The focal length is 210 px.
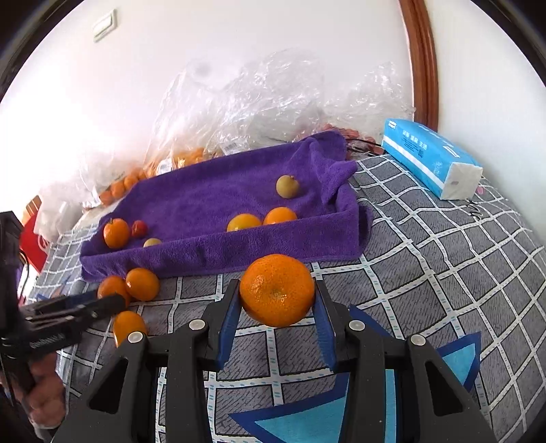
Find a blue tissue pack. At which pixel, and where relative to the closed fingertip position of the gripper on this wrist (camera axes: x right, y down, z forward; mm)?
(430, 157), offset (189, -130, 69)

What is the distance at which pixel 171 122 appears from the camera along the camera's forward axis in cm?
36.3

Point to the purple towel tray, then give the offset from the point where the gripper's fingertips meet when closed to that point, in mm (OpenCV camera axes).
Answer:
[238, 248], offset (-33, -23, 42)

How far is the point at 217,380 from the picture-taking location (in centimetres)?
10.8

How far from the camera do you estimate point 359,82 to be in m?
0.374

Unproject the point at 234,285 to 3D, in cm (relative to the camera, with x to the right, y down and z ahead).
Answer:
(-2.2, 2.8, 10.7)

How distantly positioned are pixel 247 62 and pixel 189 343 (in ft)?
1.674

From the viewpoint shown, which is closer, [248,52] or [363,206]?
[363,206]

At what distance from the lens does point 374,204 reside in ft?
0.695

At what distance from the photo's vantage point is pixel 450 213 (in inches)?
7.10

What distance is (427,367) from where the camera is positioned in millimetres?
50

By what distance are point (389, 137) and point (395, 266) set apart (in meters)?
0.236

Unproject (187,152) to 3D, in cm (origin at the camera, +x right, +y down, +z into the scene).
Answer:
(-18.4, -16.5, 38.4)

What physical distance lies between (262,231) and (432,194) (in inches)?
8.46

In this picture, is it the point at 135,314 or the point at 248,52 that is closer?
the point at 135,314

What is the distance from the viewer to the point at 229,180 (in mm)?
322

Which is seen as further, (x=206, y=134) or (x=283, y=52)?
(x=206, y=134)

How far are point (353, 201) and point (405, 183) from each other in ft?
0.369

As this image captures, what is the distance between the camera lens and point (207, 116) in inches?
14.63
